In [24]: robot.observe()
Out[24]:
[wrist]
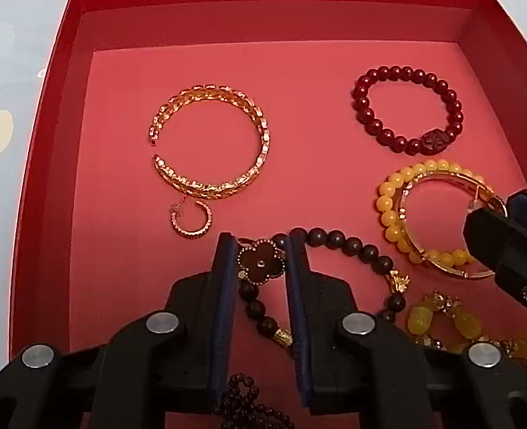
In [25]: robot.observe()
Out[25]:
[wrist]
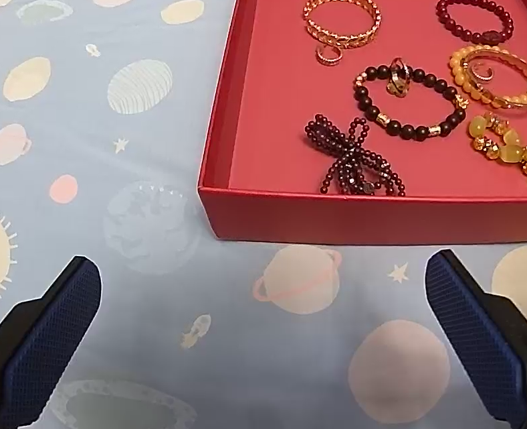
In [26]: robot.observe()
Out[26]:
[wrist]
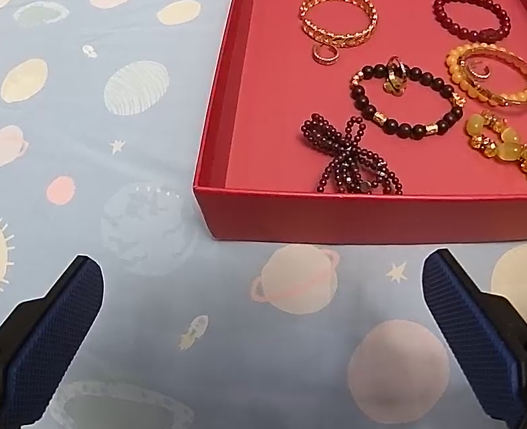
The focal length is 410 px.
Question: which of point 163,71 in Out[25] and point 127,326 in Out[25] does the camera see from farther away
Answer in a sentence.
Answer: Point 163,71 in Out[25] is further.

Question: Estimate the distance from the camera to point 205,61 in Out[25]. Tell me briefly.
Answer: Somewhere near 26.1 centimeters.

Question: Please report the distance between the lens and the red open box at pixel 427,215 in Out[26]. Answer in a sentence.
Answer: I'd say 16.3 centimeters.

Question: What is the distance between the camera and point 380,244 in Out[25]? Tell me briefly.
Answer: 19.5 centimeters.

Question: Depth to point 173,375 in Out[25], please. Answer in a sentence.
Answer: I'd estimate 18.0 centimeters.

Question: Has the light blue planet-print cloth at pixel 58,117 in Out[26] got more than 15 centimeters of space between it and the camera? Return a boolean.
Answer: True

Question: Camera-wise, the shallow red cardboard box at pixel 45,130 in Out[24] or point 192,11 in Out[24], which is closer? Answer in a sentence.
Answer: The shallow red cardboard box at pixel 45,130 in Out[24] is closest.

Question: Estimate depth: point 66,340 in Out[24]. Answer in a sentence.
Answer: The depth is 14.6 centimeters.

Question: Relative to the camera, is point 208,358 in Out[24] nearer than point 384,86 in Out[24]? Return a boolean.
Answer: True

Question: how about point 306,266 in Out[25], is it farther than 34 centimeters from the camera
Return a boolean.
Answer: False

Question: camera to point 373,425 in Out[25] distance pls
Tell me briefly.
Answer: Roughly 16.2 centimeters.

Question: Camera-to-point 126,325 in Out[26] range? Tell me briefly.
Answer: Around 19.0 centimeters.

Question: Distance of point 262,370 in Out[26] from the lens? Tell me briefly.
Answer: 17.7 centimeters or so.

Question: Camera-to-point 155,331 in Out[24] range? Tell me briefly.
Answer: Close to 7.9 centimeters.

